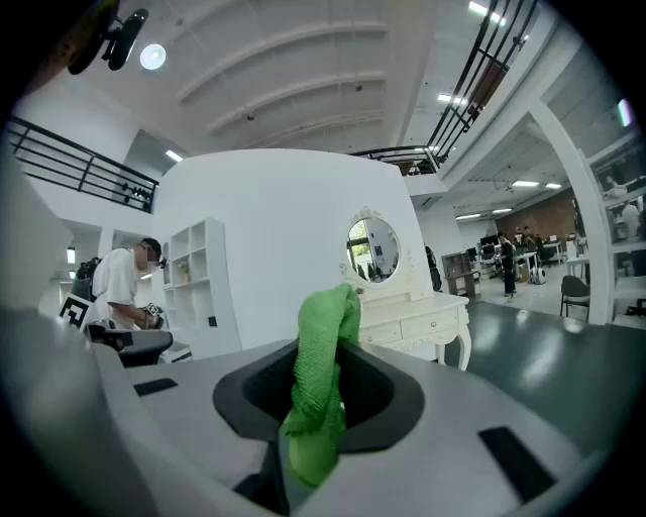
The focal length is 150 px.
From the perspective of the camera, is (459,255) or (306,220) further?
(459,255)

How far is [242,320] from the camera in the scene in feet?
4.665

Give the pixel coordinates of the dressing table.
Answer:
[419,321]

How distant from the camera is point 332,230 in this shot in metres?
1.367

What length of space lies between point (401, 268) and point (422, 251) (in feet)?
0.845

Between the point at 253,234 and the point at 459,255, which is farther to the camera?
the point at 459,255

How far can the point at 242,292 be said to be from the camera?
144.7 centimetres

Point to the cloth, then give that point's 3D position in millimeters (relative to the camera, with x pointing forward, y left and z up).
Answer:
(320, 390), at (73, 2, -75)

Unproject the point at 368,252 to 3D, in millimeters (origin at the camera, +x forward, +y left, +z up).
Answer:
(1327, -409, 77)

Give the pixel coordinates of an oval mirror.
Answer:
(373, 246)

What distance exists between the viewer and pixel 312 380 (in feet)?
0.245

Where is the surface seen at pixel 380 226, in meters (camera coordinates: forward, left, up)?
(1.312, -0.514, 0.316)

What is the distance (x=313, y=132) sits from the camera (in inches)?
165.94

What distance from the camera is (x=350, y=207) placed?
136.1 centimetres

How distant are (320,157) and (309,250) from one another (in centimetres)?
104.5

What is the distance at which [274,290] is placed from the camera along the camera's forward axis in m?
1.401

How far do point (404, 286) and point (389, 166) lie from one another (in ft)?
3.950

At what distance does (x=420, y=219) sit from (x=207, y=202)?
4.771 metres

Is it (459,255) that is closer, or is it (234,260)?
(234,260)

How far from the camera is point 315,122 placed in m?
3.940
